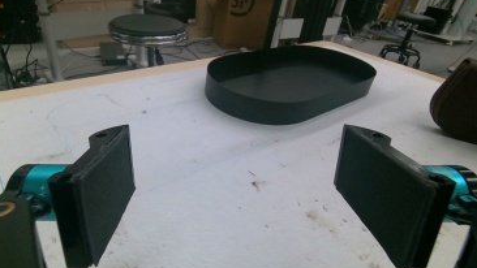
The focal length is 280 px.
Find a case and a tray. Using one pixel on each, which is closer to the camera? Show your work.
Case: pixel (464, 100), depth ≈ 31.8 cm
Tray: pixel (288, 81), depth ≈ 44.4 cm
Comparison: 31.8 < 44.4
Closer: case
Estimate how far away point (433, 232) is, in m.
0.070
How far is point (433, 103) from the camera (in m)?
0.338
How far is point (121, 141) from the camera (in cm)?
9.2
